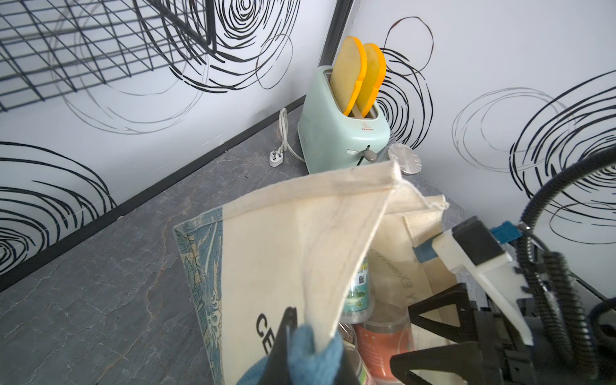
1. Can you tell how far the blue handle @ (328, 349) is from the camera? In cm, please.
Maybe 6.7cm.
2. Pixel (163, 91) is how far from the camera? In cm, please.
Approximately 34.8cm.
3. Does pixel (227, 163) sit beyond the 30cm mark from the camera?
Yes
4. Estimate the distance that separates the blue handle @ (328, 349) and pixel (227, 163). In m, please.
Roughly 0.461m.
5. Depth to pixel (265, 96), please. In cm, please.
55.0cm, roughly.
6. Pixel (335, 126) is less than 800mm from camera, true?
Yes
